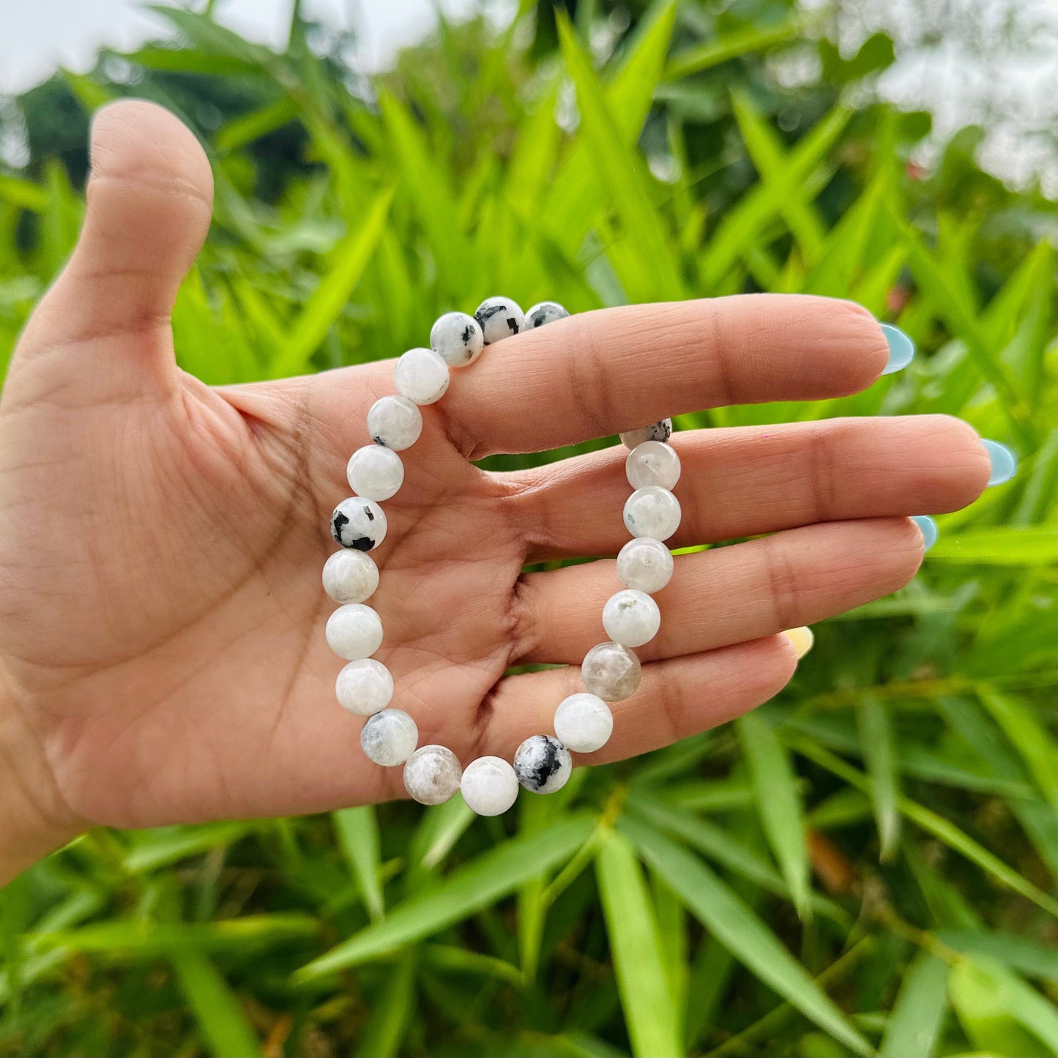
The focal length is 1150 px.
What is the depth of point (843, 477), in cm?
14.6
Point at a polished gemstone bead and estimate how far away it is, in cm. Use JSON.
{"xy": [611, 672], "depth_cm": 15.5}
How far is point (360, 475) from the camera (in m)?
0.16
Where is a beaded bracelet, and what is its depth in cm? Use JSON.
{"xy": [361, 581], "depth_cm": 15.8}
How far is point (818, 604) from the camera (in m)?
0.15
